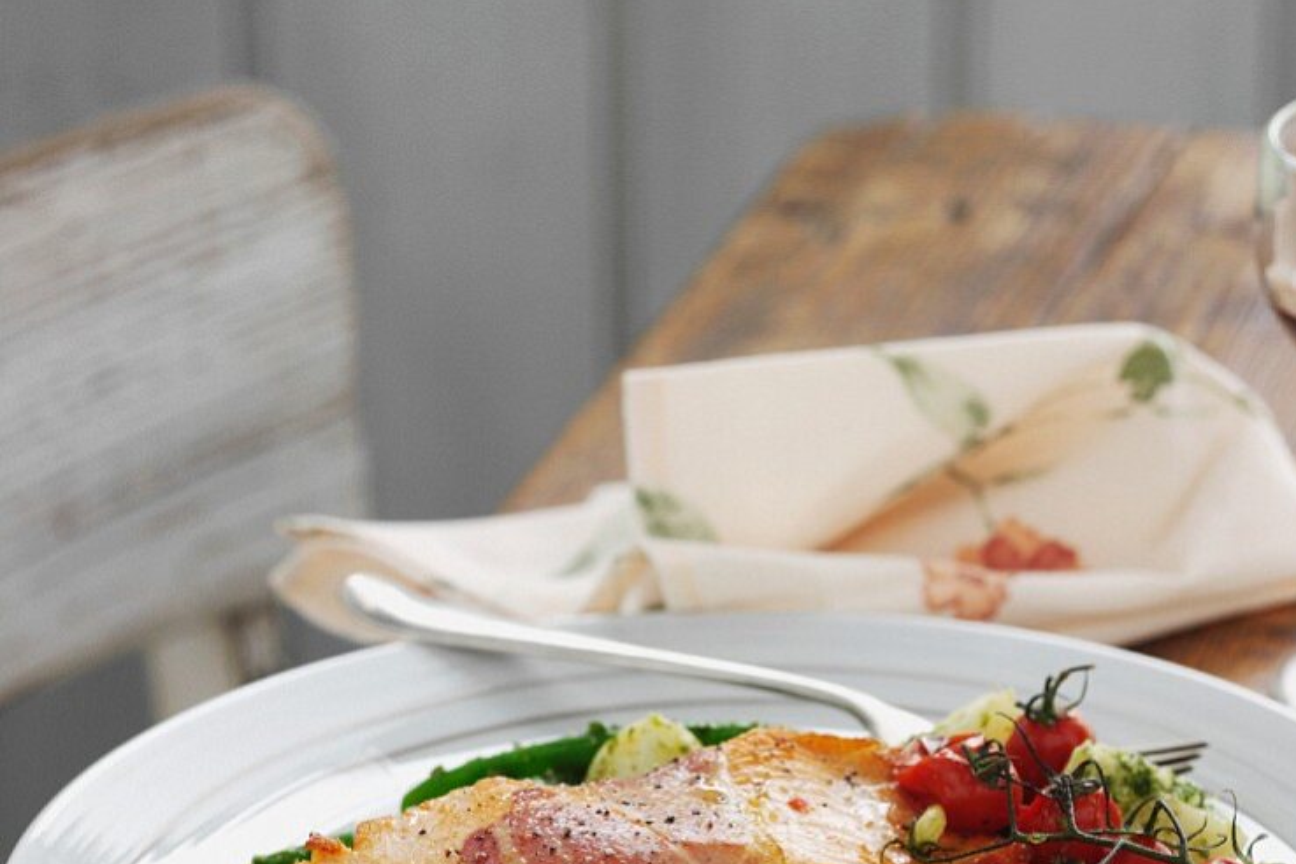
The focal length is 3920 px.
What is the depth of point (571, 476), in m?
1.12
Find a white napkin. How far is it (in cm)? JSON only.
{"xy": [900, 494], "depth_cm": 104.2}
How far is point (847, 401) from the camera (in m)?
1.04
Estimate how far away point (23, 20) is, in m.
1.49
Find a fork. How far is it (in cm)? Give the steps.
Position in the image: (633, 654)
Edges: (348, 601), (1189, 764)
Size in pixels = √((1189 − 348)² + (764 − 601)²) = 857 px
Physical size ≈ 20.0 cm
Distance = focal length × physical size / size in pixels = 3920 × 20.0 / 857 = 91.5 cm
